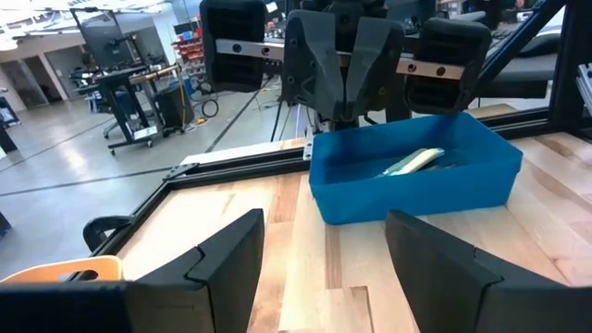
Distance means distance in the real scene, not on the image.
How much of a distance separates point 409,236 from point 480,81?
1.652 ft

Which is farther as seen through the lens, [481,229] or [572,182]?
[572,182]

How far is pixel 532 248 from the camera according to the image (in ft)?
0.989

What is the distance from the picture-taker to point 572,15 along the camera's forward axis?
1.412ft

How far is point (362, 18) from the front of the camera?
0.593 ft

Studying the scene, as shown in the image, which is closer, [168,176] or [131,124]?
[168,176]

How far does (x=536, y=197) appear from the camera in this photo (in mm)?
368

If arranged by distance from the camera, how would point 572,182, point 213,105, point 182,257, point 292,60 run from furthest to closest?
1. point 213,105
2. point 572,182
3. point 292,60
4. point 182,257

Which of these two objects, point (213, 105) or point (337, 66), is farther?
point (213, 105)

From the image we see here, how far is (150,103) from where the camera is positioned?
409.1cm

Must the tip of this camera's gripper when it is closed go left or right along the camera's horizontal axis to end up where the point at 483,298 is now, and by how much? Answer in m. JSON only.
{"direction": "right", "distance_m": 0.026}

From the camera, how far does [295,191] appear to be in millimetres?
500

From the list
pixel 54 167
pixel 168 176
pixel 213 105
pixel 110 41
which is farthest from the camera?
pixel 213 105

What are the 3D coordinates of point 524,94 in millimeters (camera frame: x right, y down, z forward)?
(489, -162, 643)

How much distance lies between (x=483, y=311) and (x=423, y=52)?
188 millimetres

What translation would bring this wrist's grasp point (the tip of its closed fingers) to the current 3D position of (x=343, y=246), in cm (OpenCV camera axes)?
(4.4, 7.4, 25.3)

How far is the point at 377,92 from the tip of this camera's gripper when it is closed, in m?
0.120

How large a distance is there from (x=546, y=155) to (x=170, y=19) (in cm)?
560.9

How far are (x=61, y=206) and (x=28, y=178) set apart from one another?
144.0 centimetres

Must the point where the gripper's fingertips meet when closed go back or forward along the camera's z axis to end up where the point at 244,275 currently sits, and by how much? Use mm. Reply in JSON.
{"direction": "back", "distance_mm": 29}

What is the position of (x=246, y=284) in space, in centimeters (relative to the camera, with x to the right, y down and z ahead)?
(-1.4, 3.2, 8.3)

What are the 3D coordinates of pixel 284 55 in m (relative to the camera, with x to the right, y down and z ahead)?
(-0.009, -0.073, 0.194)

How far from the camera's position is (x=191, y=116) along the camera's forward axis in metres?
4.494

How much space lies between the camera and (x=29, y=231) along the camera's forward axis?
2.448 m

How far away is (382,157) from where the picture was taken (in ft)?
1.729

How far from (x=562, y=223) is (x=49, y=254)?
2.745 metres

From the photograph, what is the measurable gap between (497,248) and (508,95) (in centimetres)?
50.6
